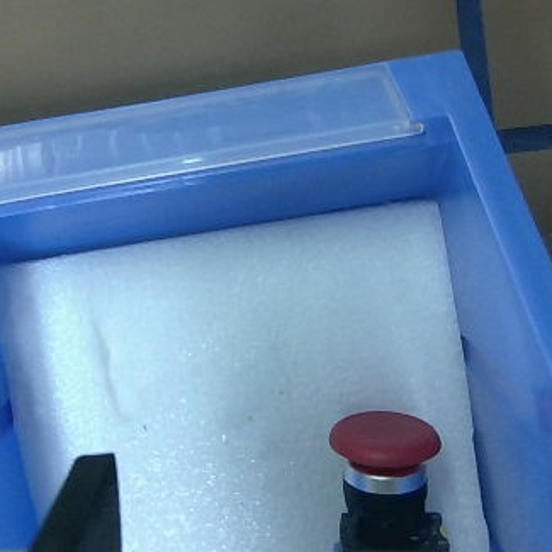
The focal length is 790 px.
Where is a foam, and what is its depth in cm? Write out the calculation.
Pixel: (208, 355)
Opposite edges: (26, 464), (466, 396)
Size in the image = √((466 − 26)² + (464 − 396)²) = 445 px
Physical size ≈ 17.1 cm
Distance from the camera = focal length × physical size ÷ size in the image = 790 × 17.1 ÷ 445 = 30.4 cm
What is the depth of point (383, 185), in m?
0.285
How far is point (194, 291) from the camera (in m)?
0.300
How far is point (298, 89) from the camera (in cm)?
27.3
